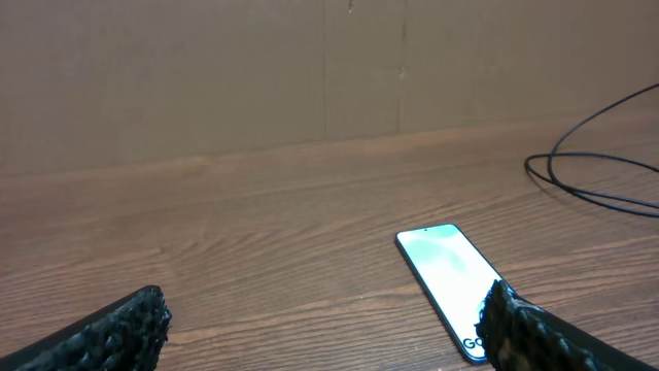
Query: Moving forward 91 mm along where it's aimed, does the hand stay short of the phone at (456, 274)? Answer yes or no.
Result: yes
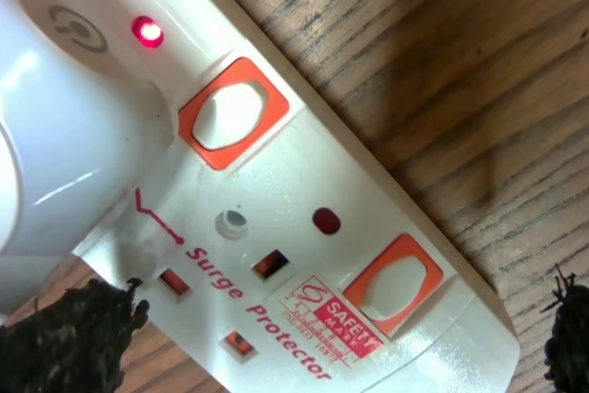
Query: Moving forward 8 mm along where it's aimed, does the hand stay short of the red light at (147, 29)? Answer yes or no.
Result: yes
